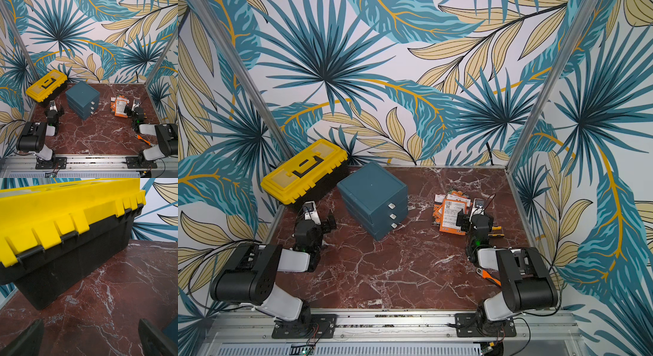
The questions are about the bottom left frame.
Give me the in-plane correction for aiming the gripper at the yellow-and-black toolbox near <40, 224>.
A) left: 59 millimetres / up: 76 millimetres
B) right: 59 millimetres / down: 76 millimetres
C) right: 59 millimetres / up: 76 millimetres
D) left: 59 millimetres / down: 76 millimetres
A

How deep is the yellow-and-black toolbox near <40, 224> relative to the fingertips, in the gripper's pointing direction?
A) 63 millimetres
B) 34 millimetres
A

